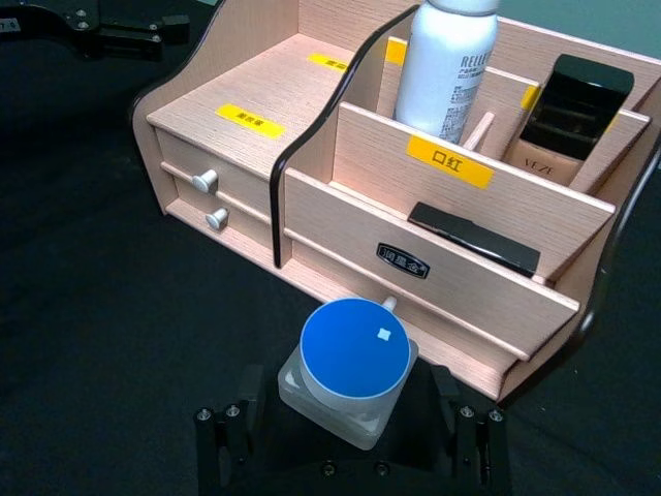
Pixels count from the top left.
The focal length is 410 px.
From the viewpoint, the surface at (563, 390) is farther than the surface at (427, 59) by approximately 39 mm.
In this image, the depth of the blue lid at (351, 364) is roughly 191 mm.
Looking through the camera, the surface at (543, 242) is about 227 mm away.
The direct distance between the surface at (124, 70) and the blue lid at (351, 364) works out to 444 mm.
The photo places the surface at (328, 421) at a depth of 205 mm.
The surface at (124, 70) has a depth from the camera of 460 mm.
